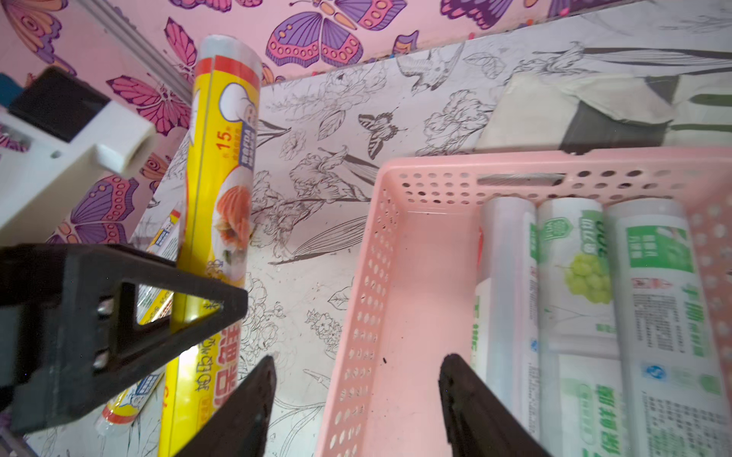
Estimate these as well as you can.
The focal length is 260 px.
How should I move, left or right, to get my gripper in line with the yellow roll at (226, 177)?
left
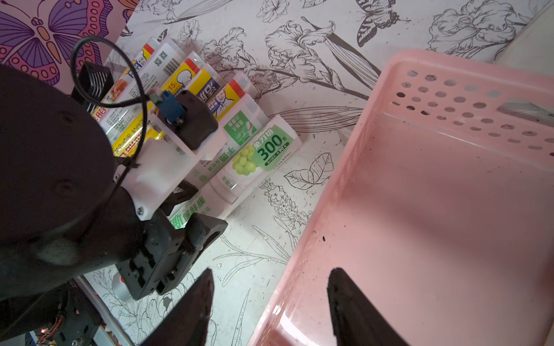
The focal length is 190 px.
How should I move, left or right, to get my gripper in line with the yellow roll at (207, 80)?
left
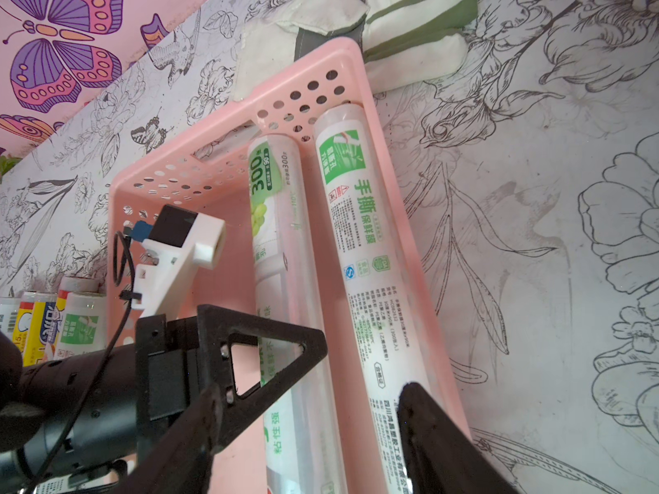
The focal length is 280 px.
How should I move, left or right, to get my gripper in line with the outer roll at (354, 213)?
right
